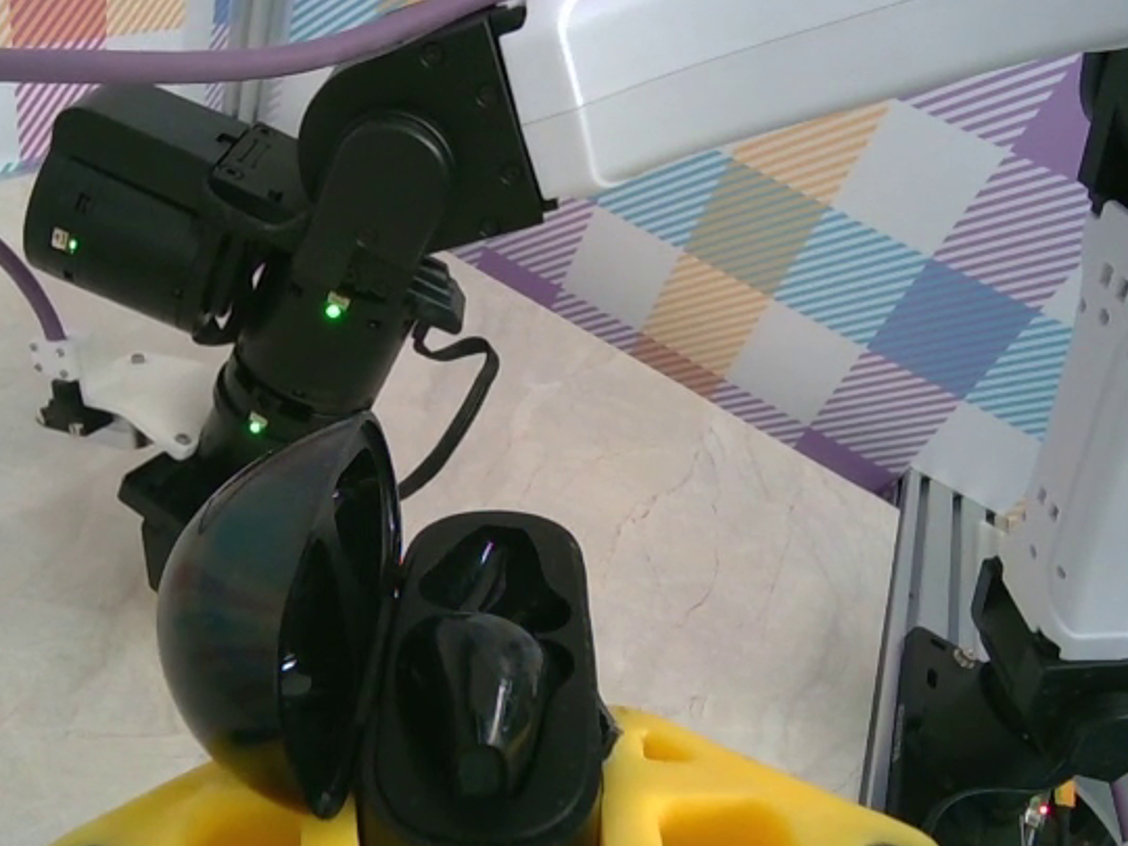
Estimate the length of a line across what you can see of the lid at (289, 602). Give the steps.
Real size: about 2.1 cm
Endpoints: (164, 576), (380, 622)
Apparent size = sqrt((380 - 164)^2 + (622 - 576)^2) = 221 px
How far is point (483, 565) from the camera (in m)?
0.093
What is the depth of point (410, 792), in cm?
6.3
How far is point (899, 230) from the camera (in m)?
0.639
